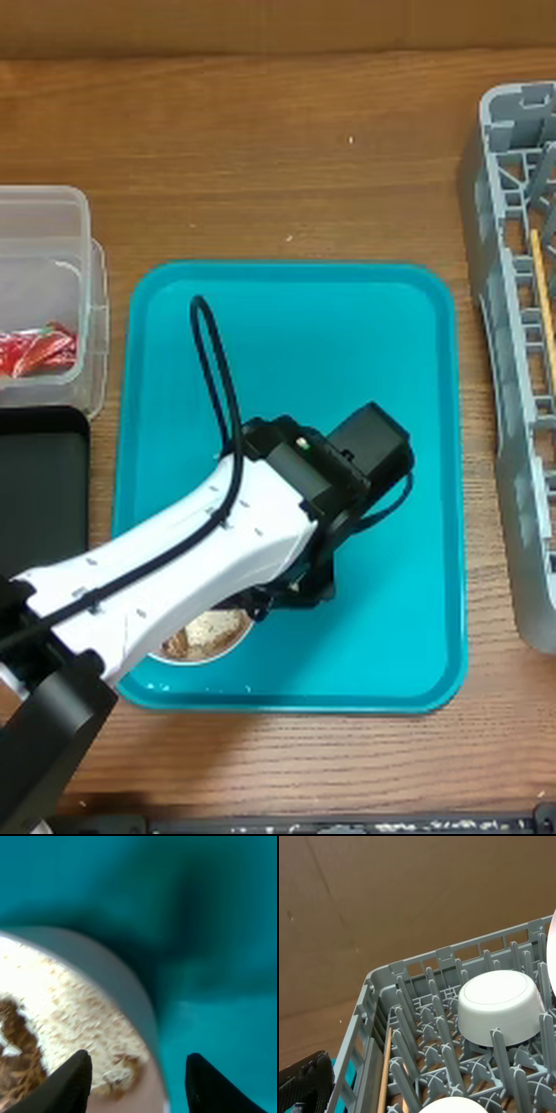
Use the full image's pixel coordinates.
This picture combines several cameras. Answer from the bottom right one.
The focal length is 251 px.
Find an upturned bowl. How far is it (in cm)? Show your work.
Position in the image: (499, 1005)
Endpoints: (457, 1008), (543, 1008)
Span in the image = 543 − 457 = 86 px
Real span ≈ 10.3 cm
Depth = focal length × real span ÷ span in the image = 251 × 10.3 ÷ 86 = 30.1 cm
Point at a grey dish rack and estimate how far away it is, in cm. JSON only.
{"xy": [373, 990], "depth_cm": 43.9}
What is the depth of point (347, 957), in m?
0.588
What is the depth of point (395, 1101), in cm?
31.4
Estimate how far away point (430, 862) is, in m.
0.523
